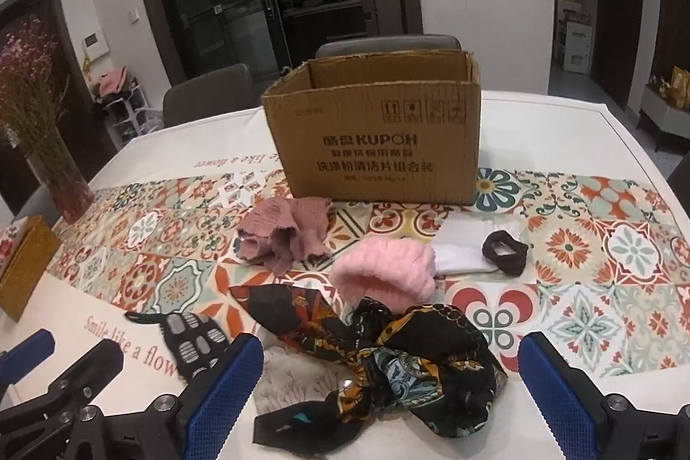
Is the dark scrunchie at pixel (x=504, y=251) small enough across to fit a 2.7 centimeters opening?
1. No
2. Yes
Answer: 1
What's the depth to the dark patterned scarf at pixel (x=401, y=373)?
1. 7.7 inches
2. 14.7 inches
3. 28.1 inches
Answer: 1
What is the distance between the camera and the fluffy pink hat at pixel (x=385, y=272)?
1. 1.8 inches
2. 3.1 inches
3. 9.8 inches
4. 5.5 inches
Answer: 3
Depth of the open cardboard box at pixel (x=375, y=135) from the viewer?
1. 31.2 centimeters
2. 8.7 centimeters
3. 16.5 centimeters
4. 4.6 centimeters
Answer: 1
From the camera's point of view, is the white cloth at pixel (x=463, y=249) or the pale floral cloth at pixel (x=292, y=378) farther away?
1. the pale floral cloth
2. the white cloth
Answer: 2
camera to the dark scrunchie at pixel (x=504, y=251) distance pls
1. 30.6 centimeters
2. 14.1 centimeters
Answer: 1
